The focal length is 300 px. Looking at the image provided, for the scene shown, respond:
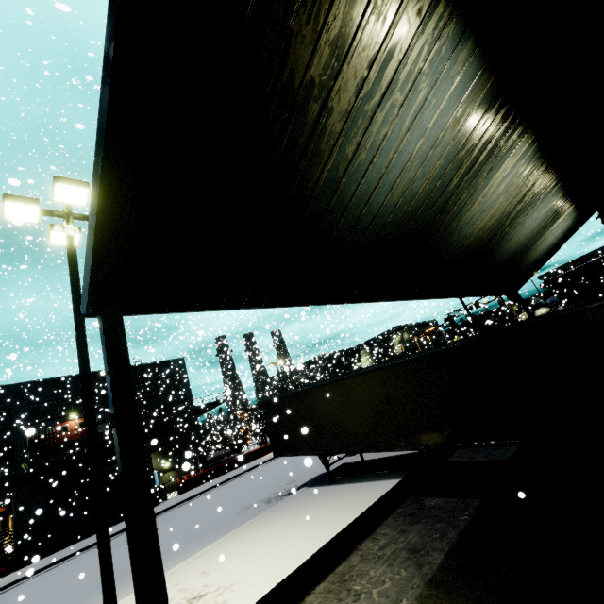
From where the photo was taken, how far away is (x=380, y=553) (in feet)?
23.6

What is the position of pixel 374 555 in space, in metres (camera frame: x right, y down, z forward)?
(1.72, 6.03, 7.19)

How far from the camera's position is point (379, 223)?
6.59 m

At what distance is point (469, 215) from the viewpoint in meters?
8.77

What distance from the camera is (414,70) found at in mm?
4523

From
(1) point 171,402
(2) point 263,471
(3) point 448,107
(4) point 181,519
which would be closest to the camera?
(3) point 448,107

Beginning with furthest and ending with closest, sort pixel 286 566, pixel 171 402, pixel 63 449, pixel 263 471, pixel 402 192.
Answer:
pixel 171 402
pixel 63 449
pixel 263 471
pixel 286 566
pixel 402 192

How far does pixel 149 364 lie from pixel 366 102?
41068 mm

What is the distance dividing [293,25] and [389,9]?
1391 millimetres

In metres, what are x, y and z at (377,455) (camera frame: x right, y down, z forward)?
(3.55, 7.26, 14.30)

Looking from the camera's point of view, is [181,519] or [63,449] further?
[63,449]

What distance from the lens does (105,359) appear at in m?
4.00

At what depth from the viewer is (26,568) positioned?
19266 mm

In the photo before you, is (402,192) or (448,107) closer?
(448,107)

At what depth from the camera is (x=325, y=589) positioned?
6.55 m

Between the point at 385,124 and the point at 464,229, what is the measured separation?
225 inches

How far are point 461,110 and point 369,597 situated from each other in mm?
9509

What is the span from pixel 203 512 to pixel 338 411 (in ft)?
39.5

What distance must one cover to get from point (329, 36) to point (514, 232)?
462 inches

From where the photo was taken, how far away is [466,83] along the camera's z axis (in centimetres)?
529

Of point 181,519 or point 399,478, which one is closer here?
point 399,478

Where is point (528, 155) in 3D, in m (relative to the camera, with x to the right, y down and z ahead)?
(6.27, -4.05, 8.34)

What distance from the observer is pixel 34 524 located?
69.9ft
